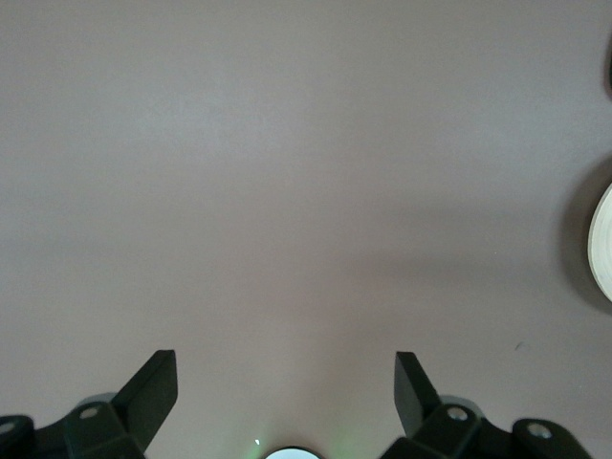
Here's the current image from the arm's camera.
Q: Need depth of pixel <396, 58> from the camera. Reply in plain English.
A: Pixel <396, 58> sits 0.572 meters from the camera.
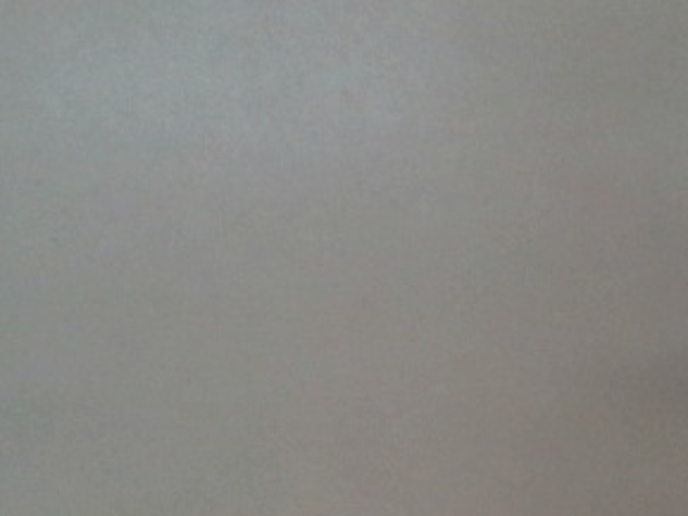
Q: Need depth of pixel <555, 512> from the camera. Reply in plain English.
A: Pixel <555, 512> sits 0.625 meters from the camera.
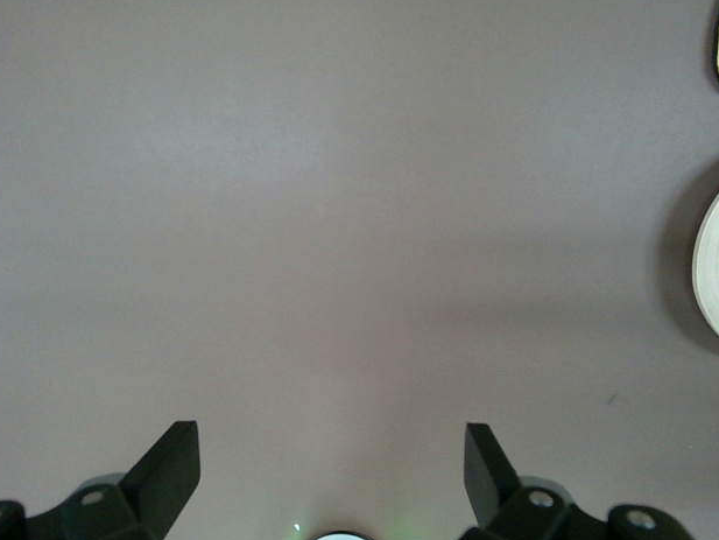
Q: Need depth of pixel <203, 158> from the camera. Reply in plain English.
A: Pixel <203, 158> sits 0.615 meters from the camera.
